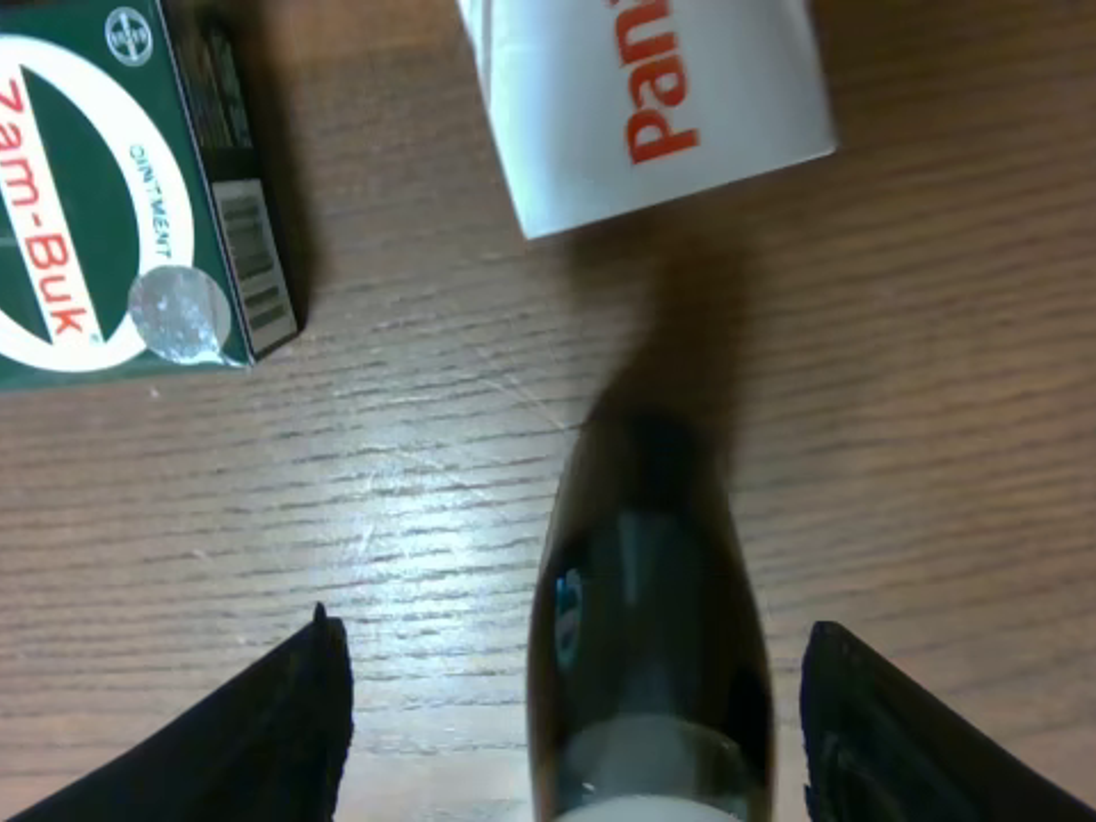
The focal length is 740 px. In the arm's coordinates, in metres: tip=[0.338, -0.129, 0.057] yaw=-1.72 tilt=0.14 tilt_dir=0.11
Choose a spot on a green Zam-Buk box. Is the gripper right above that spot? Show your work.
Green Zam-Buk box: pixel (51, 129)
Going straight down, the gripper lands at: (574, 679)
Gap right in the image ~ -0.088 m
Gap up in the image ~ 0.070 m
Image right, in the arm's axes = (cos(yaw), sin(yaw)) = (cos(-1.72), sin(-1.72)) = (-0.149, -0.989)
Image up, in the arm's axes = (-sin(yaw), cos(yaw)) = (0.989, -0.149)
Move = gap right * image right + gap up * image up = -0.088 * (-0.149, -0.989) + 0.070 * (0.989, -0.149) = (0.082, 0.077) m
New position = tip + move = (0.338, -0.129) + (0.082, 0.077) = (0.420, -0.052) m
Length of the move = sqrt(0.082**2 + 0.077**2) = 0.112 m
Lined up (within 0.02 m)? 0.112 >= 0.02, so no
